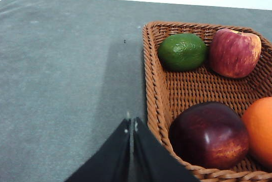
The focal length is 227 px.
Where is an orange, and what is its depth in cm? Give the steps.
Pixel: (267, 132)
Endpoints: (265, 98), (265, 166)
Apparent size = 166 - 98 = 68 px
Real size ~ 6.6 cm
Distance = focal length * real size / apparent size = 227 * 6.6 / 68 = 22.0 cm
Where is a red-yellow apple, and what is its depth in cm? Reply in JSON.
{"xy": [234, 52], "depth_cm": 32.0}
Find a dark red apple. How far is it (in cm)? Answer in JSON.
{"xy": [210, 135], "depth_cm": 18.9}
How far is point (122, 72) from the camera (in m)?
0.373
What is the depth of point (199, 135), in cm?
19.2
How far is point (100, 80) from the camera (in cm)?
35.0
